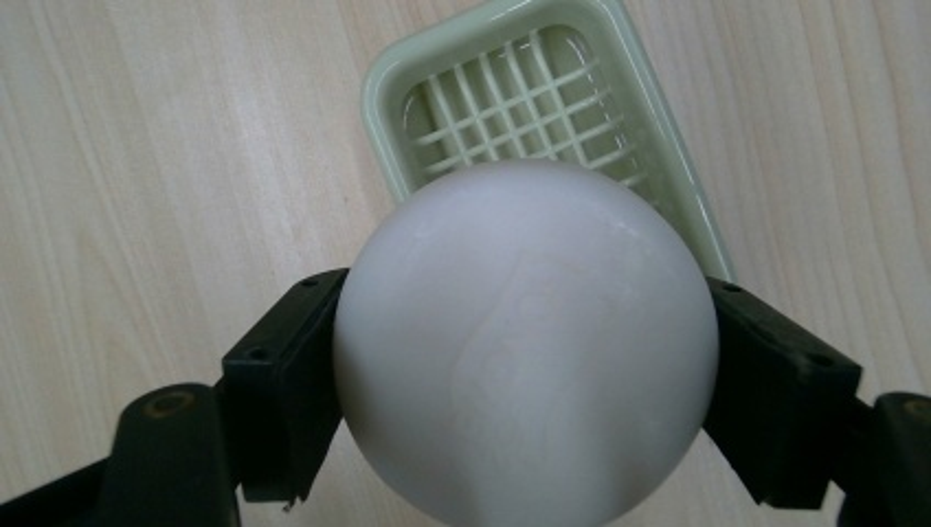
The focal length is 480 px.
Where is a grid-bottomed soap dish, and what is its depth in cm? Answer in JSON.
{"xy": [521, 82], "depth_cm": 15.4}
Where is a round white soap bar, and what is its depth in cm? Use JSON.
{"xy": [525, 352], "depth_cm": 6.7}
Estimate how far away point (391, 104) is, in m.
0.144
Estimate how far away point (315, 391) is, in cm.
7.4
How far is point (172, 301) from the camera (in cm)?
18.1
